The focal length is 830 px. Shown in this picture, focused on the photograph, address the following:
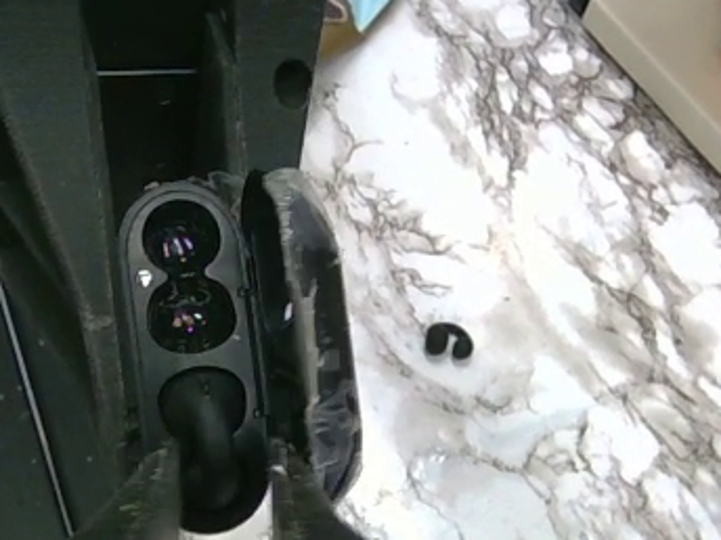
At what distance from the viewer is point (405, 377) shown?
0.46m

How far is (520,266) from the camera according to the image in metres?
0.50

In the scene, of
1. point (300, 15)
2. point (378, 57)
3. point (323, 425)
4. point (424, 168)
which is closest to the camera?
point (323, 425)

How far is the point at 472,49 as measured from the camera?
58.9 centimetres

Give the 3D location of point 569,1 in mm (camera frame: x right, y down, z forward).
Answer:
(140, -182, 604)

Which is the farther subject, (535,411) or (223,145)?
(535,411)

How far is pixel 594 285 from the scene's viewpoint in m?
0.50

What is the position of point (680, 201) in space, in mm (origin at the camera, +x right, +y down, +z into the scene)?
(190, -39, 526)

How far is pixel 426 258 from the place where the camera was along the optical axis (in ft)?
1.65

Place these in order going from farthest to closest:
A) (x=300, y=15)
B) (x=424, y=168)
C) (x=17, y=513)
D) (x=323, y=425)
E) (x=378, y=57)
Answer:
(x=378, y=57) > (x=424, y=168) > (x=17, y=513) > (x=300, y=15) > (x=323, y=425)

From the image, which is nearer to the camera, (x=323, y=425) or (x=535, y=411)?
(x=323, y=425)

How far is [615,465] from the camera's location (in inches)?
17.36

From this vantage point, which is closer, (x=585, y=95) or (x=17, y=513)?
(x=17, y=513)

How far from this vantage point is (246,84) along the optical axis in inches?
6.40

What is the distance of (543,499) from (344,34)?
12.93 inches

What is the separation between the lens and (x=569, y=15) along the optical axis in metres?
0.60

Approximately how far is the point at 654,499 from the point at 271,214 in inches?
13.82

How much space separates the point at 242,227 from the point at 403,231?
14.00 inches

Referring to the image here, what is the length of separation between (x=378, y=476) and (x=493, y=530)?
6.5cm

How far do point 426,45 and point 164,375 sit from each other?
1.562 feet

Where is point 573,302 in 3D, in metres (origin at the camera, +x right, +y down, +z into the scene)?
(0.121, 0.020, 0.490)

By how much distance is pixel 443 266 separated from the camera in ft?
1.65

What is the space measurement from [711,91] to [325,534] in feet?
1.65
